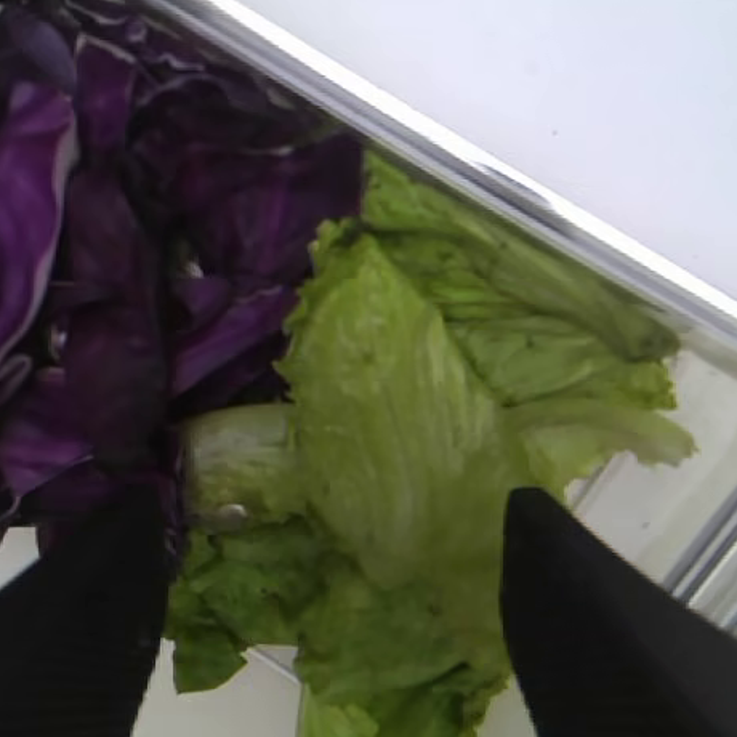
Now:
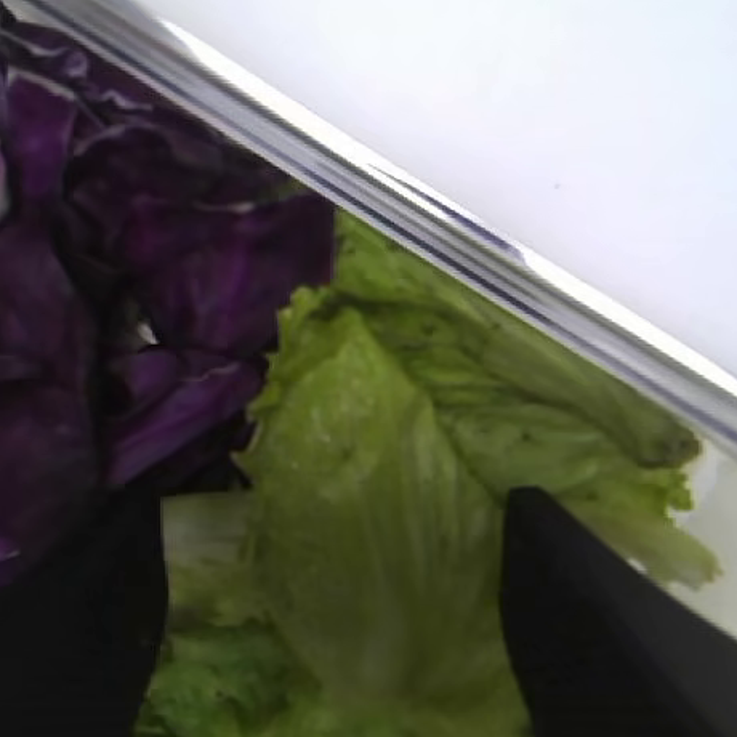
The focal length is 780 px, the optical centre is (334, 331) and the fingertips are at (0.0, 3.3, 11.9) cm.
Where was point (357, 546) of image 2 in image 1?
[387, 435]
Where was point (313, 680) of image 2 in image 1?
[348, 560]
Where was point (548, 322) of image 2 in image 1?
[552, 242]
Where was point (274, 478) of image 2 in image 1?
[308, 381]
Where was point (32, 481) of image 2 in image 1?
[108, 387]
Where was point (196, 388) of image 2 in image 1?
[246, 307]
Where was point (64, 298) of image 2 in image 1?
[131, 232]
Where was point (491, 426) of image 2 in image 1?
[499, 336]
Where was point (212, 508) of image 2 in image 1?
[258, 417]
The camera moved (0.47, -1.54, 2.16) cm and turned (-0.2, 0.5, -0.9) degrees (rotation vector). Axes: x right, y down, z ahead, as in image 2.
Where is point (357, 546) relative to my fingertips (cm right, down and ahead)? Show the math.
Same point in image 1: (387, 435)
Lens distortion: small
Without the rotation = (387, 435) rotated by (0.2, -0.5, 0.9) degrees = (379, 433)
Disparity in y = 433 - 546 = -113 px
Pixels from centre = 433 - 331 = 102 px
Depth = (focal length · move down - pixels from centre · move ahead) / disparity = (780 · (-1.54) - 102 · 2.16) / (-113) = (-1201.2 - 220.32) / (-113) = -1421.52 / (-113) = 12.6 cm
Right of the camera = (x - centre x) · depth / focal length = (357 - 334) · 12.6 / 780 = 0.4 cm
Down from the camera = (y - centre y) · depth / focal length = (546 - 331) · 12.6 / 780 = 3.5 cm
Offset = (right, down, depth) - fingertips = (0.4, 3.5, 12.6) - (0.0, 3.3, 11.9) = (0.4, 0.2, 0.7) cm
Between the fingers? maybe
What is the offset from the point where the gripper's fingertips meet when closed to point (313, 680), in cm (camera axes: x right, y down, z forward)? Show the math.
Same point in image 1: (348, 560)
Lens distortion: small
Without the rotation = (348, 560) rotated by (0.2, -0.5, 0.9) degrees = (338, 557)
Disparity in y = 557 - 680 = -123 px
Pixels from centre = 557 - 331 = 226 px
Depth = (focal length · move down - pixels from centre · move ahead) / disparity = (780 · (-1.54) - 226 · 2.16) / (-123) = (-1201.2 - 488.16) / (-123) = -1689.36 / (-123) = 13.7 cm
Right of the camera = (x - centre x) · depth / focal length = (313 - 334) · 13.7 / 780 = -0.4 cm
Down from the camera = (y - centre y) · depth / focal length = (680 - 331) · 13.7 / 780 = 6.1 cm
Offset = (right, down, depth) - fingertips = (-0.4, 6.1, 13.7) - (0.0, 3.3, 11.9) = (-0.4, 2.8, 1.8) cm
Between the fingers? no
